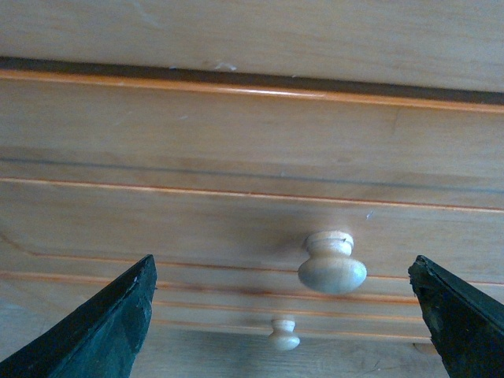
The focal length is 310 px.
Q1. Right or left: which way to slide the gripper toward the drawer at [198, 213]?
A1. Left.

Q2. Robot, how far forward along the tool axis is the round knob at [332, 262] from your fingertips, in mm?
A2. 8 mm.

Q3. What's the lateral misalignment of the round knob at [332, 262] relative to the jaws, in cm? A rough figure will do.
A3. 2 cm to the right.

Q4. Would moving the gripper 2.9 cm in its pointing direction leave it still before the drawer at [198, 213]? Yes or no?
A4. No.

